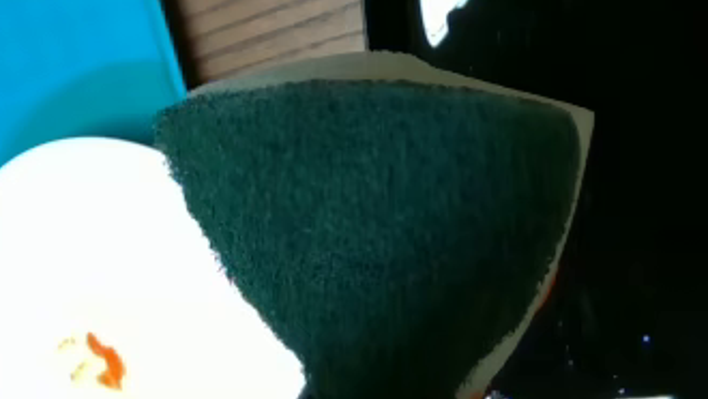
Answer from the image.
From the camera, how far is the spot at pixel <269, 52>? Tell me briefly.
Looks like 27.6 centimeters.
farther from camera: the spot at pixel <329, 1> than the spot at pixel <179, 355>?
no
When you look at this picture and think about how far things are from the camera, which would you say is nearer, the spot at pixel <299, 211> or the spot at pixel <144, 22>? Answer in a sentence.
It looks like the spot at pixel <299, 211> is nearer.
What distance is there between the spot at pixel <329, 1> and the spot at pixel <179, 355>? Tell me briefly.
Straight line: 16.6 centimeters.
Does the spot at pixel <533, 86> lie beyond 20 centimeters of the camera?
yes
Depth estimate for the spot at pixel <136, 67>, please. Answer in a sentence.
I'd estimate 29.0 centimeters.
